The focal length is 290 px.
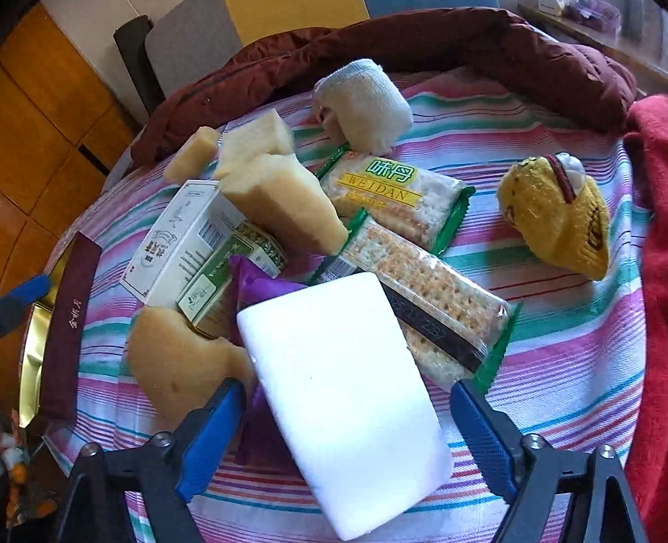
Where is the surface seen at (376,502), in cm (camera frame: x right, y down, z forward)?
(1.5, 8.3, 7.7)

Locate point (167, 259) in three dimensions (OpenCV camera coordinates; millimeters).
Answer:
(-104, -10, 157)

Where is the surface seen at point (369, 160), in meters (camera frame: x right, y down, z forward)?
(0.024, -0.080, 0.193)

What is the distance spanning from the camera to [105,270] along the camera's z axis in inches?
11.60

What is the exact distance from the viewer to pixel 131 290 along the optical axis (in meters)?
0.157

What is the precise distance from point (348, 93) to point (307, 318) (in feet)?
0.567

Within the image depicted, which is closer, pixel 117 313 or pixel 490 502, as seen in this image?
pixel 490 502

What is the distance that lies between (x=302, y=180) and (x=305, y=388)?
9.6cm

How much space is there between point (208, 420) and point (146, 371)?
0.246ft

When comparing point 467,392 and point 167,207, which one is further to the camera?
point 167,207

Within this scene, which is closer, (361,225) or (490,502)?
(490,502)

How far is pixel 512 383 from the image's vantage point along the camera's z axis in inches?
4.39

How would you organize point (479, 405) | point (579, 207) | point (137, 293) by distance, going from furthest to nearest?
point (137, 293) → point (579, 207) → point (479, 405)

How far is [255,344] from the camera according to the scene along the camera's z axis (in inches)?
3.85

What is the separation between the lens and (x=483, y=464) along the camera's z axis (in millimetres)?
67

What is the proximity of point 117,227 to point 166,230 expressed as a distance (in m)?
0.272

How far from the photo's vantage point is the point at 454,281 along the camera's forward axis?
0.131 m

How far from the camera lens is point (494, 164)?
0.597ft

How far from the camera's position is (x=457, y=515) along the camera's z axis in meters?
0.086

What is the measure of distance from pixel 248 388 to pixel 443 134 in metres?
0.236

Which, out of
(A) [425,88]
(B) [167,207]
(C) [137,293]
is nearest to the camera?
(C) [137,293]

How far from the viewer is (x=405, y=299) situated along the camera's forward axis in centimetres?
13.4

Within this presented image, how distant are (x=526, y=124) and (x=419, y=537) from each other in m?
0.316
